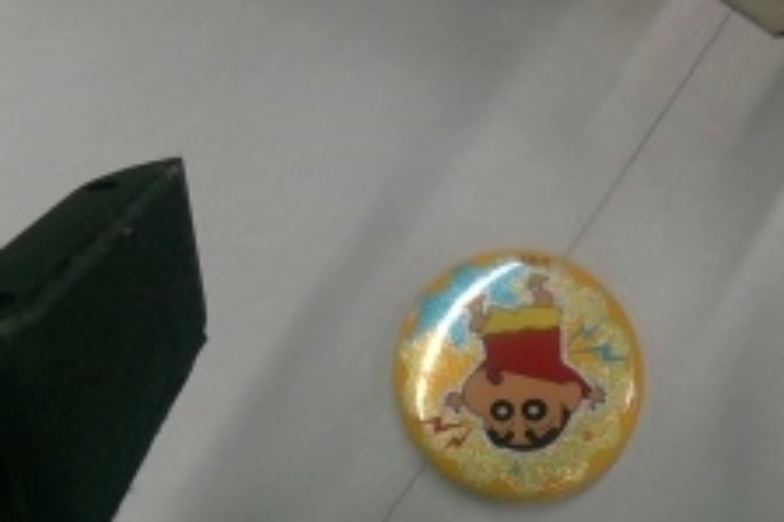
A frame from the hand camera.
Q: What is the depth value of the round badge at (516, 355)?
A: roughly 0.133 m
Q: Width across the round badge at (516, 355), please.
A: roughly 0.042 m
